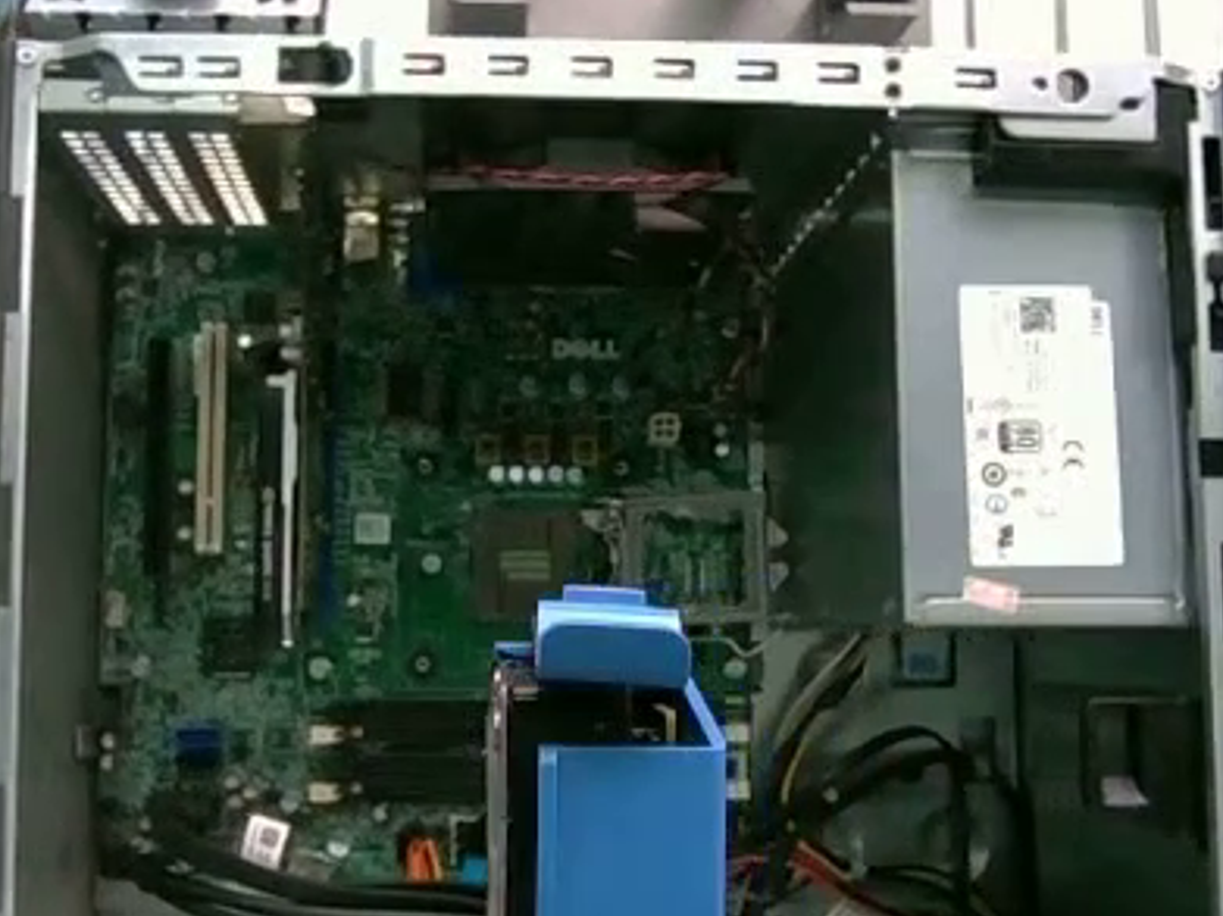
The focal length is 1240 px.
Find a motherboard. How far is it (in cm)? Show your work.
Location: (370, 439)
Edge pixels: (103, 535), (766, 546)
Size in the image = √((766 - 103)² + (546 - 535)²) = 663 px
Actual size ≈ 24.7 cm
Distance = focal length × actual size / size in the image = 1240 × 24.7 / 663 = 46.2 cm
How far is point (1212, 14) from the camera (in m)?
0.516
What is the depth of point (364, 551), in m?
0.468
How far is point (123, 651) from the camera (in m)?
0.459
